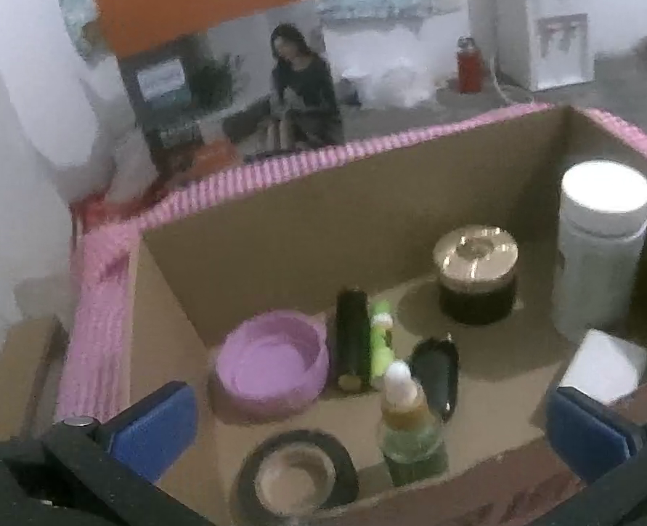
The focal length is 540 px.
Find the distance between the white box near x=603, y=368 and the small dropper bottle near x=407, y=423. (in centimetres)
About 12.4 centimetres apart.
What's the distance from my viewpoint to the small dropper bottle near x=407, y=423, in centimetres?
The camera is 22.4 centimetres from the small dropper bottle near x=407, y=423.
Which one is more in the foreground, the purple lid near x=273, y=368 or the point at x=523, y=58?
Closer: the purple lid near x=273, y=368
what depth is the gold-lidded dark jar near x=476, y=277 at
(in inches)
Roughly 12.9 inches from the viewpoint.
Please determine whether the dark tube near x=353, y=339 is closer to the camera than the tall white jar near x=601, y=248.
No.
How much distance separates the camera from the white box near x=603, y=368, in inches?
It's about 10.5 inches away.
